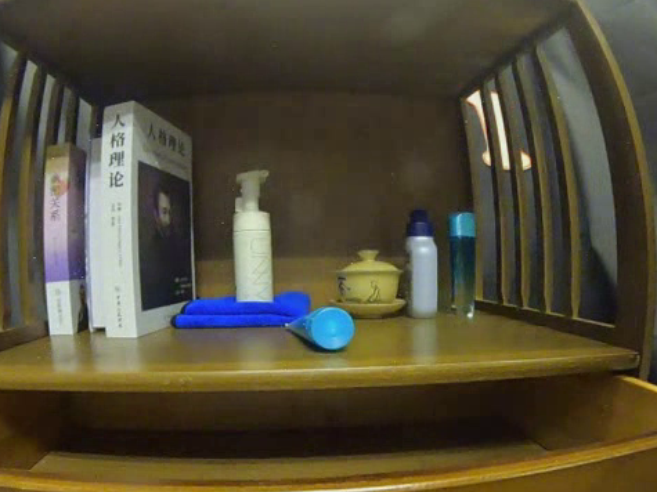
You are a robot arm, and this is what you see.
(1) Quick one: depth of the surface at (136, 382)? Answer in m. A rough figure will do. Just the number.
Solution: 0.24
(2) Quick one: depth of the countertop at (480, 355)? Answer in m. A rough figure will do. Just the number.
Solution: 0.29
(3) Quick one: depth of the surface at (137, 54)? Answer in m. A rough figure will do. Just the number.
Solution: 0.46
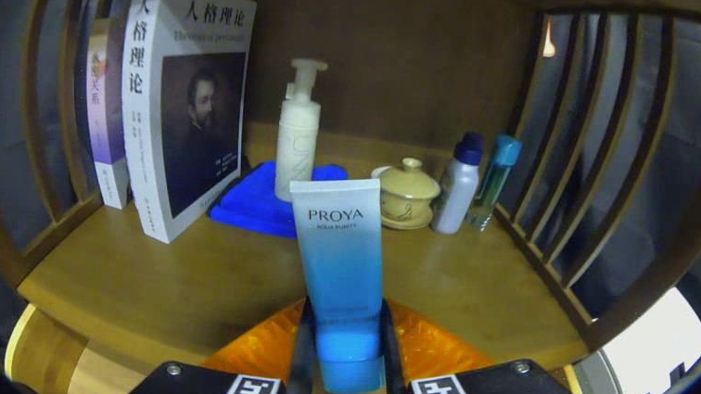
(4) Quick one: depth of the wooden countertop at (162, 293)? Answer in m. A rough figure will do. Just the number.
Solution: 0.20
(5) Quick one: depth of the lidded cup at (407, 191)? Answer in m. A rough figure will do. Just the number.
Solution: 0.32
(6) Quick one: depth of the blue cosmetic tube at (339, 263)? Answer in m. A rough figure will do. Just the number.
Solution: 0.12
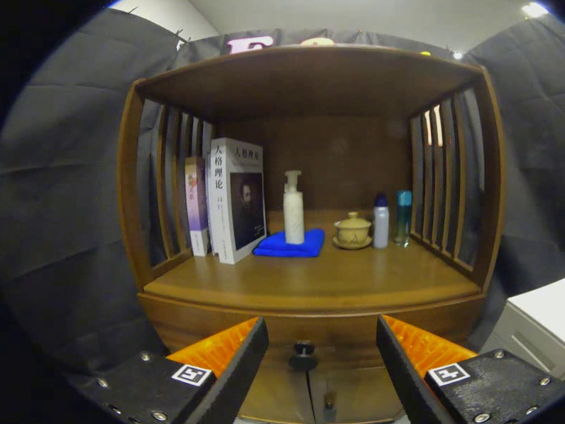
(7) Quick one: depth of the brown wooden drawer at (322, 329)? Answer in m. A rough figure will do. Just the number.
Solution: 0.25
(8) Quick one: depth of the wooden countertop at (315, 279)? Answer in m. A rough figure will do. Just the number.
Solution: 0.35
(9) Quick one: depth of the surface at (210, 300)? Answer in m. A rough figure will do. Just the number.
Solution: 0.30
